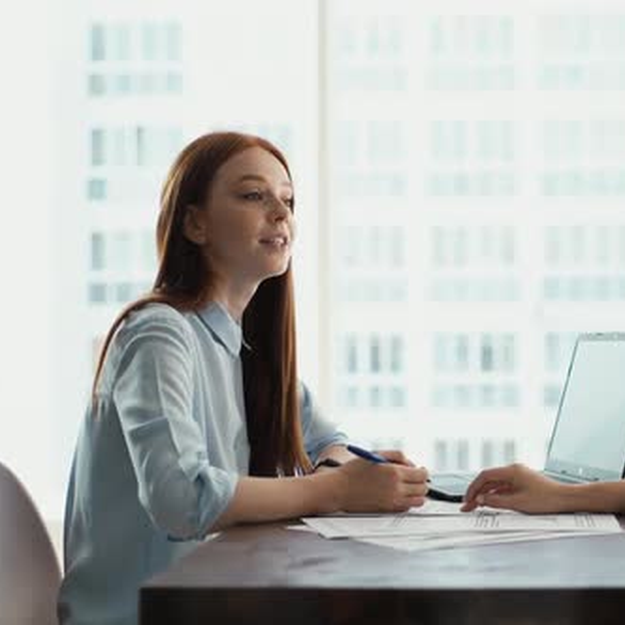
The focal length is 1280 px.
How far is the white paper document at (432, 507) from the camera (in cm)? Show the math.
Edges: (319, 515), (519, 512)
Real span: about 26.8 cm
Span in pixels = sqrt((519 - 319)^2 + (515 - 512)^2) = 200 px
Depth = focal length * real span / span in pixels = 1280 * 26.8 / 200 = 171.5 cm
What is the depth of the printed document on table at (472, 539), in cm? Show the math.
Edges: (363, 542), (618, 532)
Real span: about 28.2 cm
Span in pixels = sqrt((618 - 363)^2 + (542 - 532)^2) = 255 px
Depth = focal length * real span / span in pixels = 1280 * 28.2 / 255 = 141.6 cm
